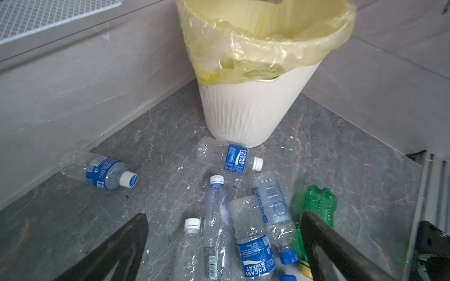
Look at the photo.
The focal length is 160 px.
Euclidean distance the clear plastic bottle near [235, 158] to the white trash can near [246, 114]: 10.8cm
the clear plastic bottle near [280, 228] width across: 5.5cm
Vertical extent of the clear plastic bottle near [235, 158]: 6.5cm
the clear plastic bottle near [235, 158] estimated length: 16.1cm
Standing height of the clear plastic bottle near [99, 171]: 6.3cm
